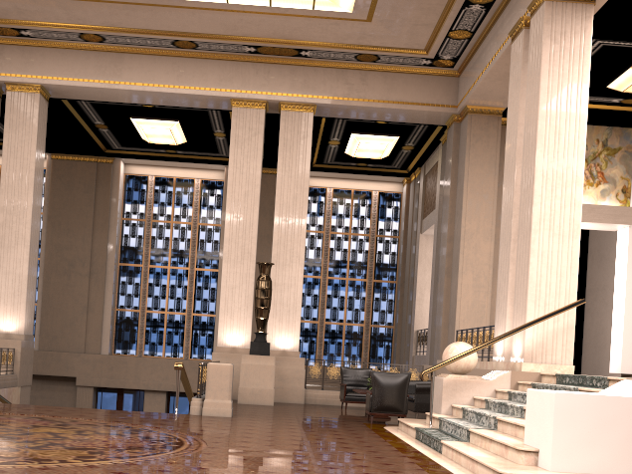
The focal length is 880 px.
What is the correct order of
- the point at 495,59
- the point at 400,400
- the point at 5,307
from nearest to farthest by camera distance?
1. the point at 400,400
2. the point at 495,59
3. the point at 5,307

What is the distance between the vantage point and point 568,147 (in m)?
12.6

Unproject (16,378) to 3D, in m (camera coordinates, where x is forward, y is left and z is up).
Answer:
(17.73, 6.17, -2.90)

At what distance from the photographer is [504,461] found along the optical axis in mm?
7752

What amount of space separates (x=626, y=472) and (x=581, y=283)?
19975 mm

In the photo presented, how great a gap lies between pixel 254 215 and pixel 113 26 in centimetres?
466

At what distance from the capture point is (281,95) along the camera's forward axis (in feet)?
62.3

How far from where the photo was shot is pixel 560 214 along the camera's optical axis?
12487mm

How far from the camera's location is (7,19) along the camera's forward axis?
59.0 feet

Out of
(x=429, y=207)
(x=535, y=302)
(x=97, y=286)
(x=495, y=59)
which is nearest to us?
(x=535, y=302)

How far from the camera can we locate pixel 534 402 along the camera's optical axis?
781 cm

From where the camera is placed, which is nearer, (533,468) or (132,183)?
(533,468)

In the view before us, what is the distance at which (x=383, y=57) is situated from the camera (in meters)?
18.6

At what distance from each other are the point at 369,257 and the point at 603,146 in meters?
8.58

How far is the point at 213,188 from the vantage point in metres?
26.3

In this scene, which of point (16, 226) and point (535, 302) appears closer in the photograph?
point (535, 302)

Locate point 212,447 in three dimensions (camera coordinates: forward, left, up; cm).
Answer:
(871, 105, -213)

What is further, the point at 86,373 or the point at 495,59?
the point at 86,373

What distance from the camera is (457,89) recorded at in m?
19.2

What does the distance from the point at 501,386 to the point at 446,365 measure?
2.72 feet

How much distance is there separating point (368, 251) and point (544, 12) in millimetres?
13932

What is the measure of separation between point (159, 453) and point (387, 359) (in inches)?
720

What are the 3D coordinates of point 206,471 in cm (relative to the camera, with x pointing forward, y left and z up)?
(693, 89, -189)
